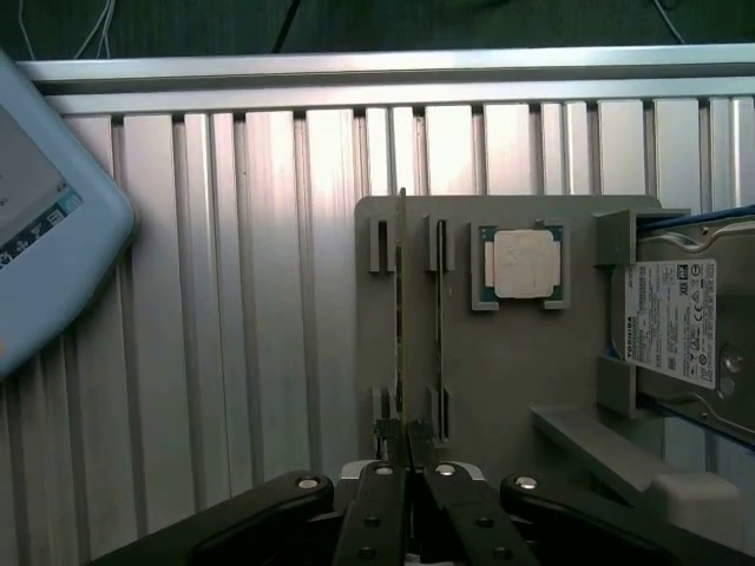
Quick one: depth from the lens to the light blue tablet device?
The depth is 271 mm.

